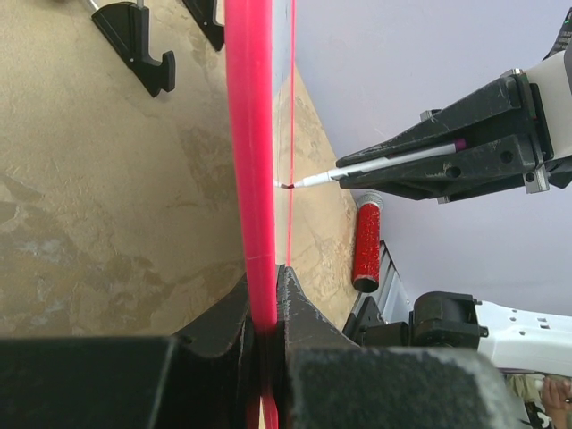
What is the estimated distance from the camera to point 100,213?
222 millimetres

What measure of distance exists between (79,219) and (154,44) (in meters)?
0.195

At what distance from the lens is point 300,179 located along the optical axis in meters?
0.500

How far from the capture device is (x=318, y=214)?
51.2cm

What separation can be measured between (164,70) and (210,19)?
0.151m

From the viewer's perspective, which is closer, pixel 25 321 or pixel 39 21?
pixel 25 321

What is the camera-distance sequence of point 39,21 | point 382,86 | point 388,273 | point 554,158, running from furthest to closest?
point 388,273 > point 382,86 > point 39,21 > point 554,158

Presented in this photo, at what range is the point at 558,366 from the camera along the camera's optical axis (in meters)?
0.360

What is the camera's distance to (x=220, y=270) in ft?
0.978

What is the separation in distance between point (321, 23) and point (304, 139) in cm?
24.1

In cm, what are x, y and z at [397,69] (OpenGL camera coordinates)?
(18.5, 26.0, -60.7)

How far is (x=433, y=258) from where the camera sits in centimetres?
69.9

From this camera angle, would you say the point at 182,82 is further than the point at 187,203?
Yes

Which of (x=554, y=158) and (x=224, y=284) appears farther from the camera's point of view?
(x=224, y=284)

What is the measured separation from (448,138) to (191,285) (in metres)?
0.213

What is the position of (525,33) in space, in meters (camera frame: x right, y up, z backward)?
(0.359, 0.282, -0.528)

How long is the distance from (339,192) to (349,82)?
0.684 feet

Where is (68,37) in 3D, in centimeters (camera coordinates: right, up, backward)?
(-15.8, 12.6, -24.3)

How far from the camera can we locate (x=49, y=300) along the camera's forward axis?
182mm

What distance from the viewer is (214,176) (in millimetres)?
332

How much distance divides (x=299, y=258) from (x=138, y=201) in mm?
220

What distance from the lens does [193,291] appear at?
0.872ft

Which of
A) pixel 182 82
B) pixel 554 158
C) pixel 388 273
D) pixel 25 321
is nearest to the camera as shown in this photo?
pixel 25 321
